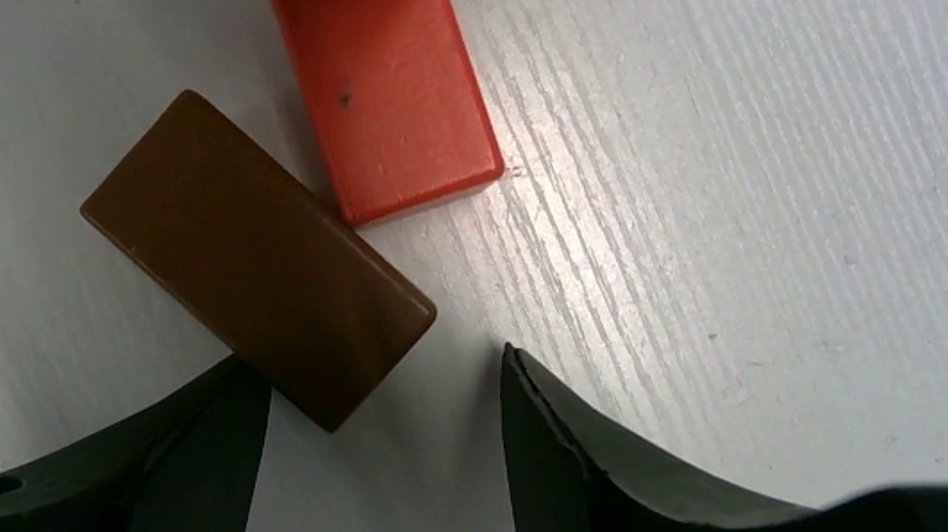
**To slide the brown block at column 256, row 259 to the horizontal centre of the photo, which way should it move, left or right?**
right

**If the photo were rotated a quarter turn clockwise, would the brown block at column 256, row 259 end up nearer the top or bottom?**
top

